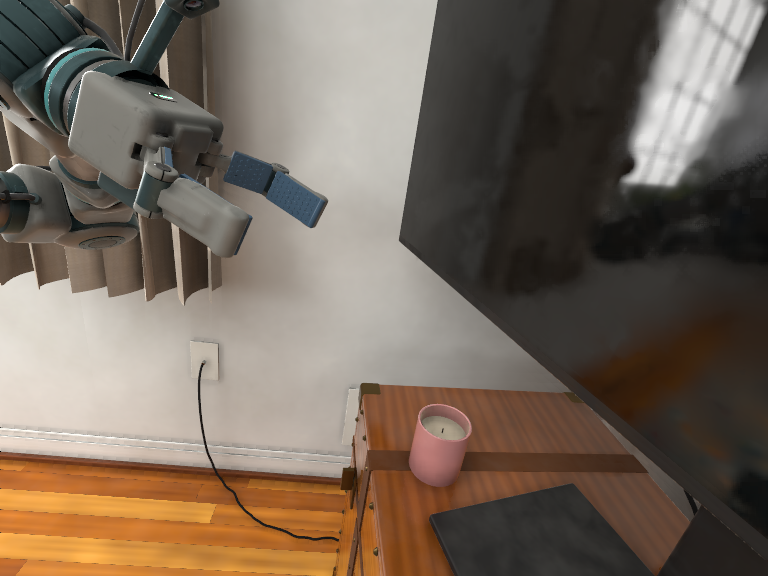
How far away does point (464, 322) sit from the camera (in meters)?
1.024

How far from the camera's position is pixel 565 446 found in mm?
656

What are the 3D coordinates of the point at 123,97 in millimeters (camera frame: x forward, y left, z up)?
(224, 146, 107)

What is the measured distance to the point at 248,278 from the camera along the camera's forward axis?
95.8cm

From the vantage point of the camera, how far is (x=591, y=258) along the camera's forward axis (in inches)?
14.28

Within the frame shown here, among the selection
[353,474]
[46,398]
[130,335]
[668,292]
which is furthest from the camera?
[46,398]

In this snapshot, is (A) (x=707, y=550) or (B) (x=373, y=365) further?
(B) (x=373, y=365)

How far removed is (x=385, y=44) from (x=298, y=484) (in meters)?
1.156

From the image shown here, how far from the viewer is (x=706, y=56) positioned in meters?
0.274

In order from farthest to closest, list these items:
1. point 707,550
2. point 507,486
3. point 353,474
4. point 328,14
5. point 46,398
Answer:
1. point 46,398
2. point 328,14
3. point 353,474
4. point 507,486
5. point 707,550

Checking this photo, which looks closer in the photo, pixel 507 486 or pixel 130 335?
pixel 507 486

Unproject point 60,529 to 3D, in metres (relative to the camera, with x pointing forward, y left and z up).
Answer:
(0.969, 0.783, -0.585)

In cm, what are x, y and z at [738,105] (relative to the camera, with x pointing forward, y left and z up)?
(25.7, -22.8, 11.7)

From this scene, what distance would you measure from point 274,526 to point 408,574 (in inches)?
29.77

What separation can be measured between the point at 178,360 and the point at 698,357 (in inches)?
42.51

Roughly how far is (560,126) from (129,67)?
36.5 cm

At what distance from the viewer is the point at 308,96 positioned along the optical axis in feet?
2.656

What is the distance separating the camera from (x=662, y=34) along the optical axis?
0.302 meters

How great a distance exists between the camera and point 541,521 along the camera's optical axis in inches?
19.81

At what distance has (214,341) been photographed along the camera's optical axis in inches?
40.21

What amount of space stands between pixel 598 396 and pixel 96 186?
0.540 metres

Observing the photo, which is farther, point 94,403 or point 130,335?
point 94,403

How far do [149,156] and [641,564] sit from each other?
2.090 feet
